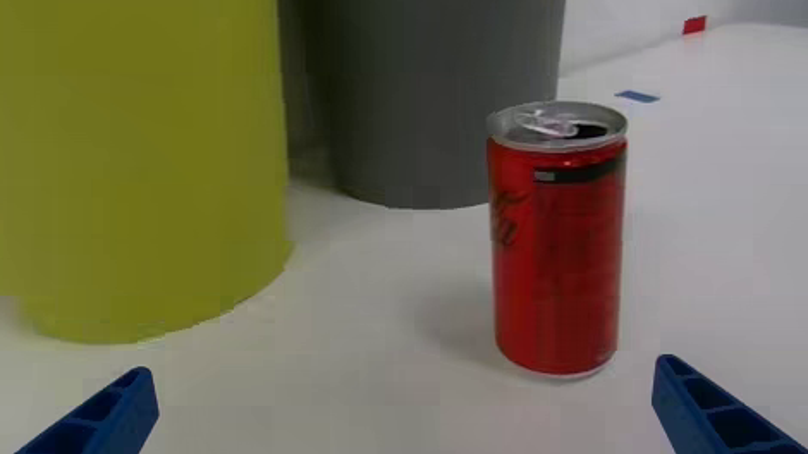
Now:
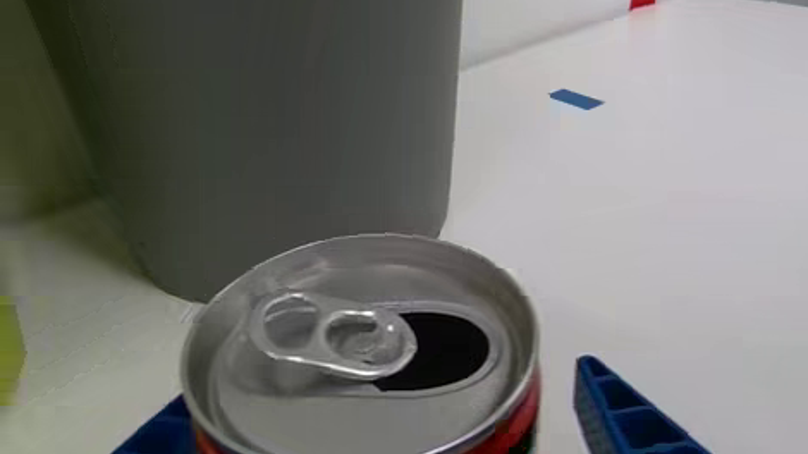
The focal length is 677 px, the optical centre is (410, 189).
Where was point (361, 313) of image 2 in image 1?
[555, 115]
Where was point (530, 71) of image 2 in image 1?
[603, 77]
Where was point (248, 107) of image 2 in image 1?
[443, 70]
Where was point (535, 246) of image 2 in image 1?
hidden
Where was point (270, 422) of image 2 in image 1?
[530, 139]
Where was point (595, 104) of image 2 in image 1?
[655, 97]
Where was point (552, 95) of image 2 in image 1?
[621, 92]
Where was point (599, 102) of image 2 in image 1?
[657, 96]
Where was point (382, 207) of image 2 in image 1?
hidden
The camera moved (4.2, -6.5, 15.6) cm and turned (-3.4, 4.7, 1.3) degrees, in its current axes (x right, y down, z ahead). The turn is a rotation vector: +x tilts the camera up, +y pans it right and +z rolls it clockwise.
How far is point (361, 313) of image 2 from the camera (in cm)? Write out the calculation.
Match in image 1: (555, 115)
Lens distortion: small
With the camera's turn undone = (555, 115) rotated by (3.4, -4.7, -1.3) degrees = (497, 73)
Disparity in y = 73 − 313 = -240 px
Pixels from centre = 73 − 189 = -116 px
Depth = (focal length × move down − pixels from centre × move ahead) / disparity = (677 × (-6.5) − (-116) × 15.6) / (-240) = (-4400.5 − (-1809.6)) / (-240) = -2590.9 / (-240) = 10.8 cm
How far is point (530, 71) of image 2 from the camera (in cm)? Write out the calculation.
Match in image 1: (603, 77)
Lens distortion: small
With the camera's turn undone = (603, 77) rotated by (3.4, -4.7, -1.3) degrees = (543, 34)
Disparity in y = 34 − 71 = -37 px
Pixels from centre = 34 − 189 = -155 px
Depth = (focal length × move down − pixels from centre × move ahead) / disparity = (677 × (-6.5) − (-155) × 15.6) / (-37) = (-4400.5 − (-2418)) / (-37) = -1982.5 / (-37) = 53.6 cm
